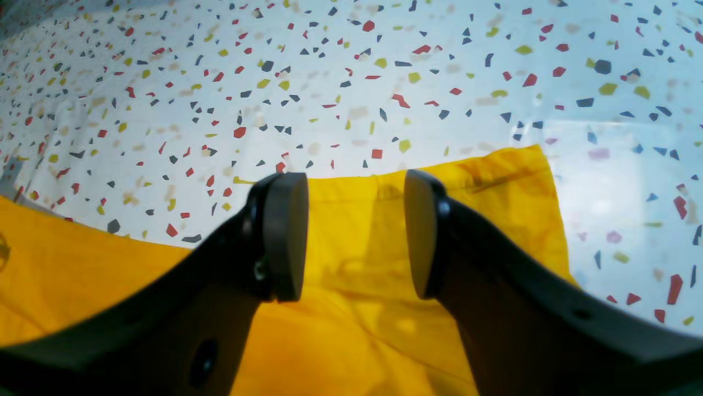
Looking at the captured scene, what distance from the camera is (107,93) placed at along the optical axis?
13.38 inches

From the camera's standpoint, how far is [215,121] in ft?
1.002

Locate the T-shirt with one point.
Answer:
[495,187]

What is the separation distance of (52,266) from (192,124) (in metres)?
0.183

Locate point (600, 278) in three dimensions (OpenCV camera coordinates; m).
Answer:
(0.178, 0.058, 0.215)

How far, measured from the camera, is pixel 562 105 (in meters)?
0.260

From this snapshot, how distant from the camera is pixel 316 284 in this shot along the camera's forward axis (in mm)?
238

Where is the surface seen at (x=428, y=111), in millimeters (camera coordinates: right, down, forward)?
(69, -79, 274)

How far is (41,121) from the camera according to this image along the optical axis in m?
0.342

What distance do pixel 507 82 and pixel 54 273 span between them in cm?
45.1

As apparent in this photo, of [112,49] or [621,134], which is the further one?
[112,49]

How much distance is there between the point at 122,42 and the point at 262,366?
0.404 metres

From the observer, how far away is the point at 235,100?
30.9 cm

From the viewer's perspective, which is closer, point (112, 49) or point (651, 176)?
point (651, 176)

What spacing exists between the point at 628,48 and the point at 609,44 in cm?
1.6

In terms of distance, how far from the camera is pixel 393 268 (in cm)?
23.3

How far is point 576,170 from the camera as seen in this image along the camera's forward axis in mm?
243
